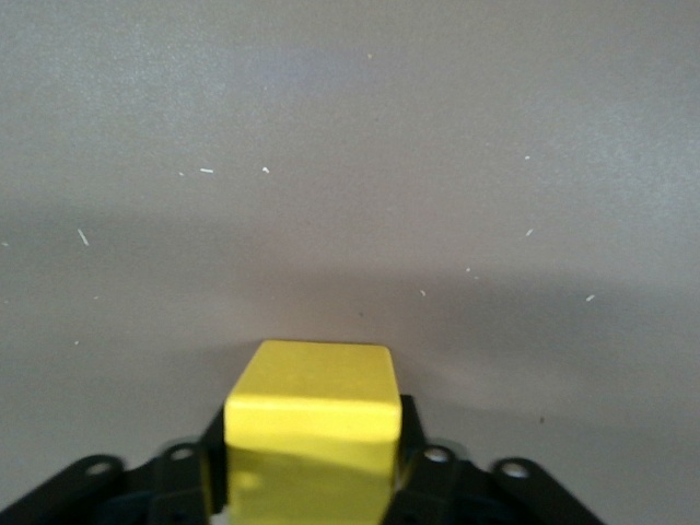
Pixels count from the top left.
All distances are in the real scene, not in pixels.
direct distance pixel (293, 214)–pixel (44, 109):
4 inches.
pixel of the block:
(312, 432)
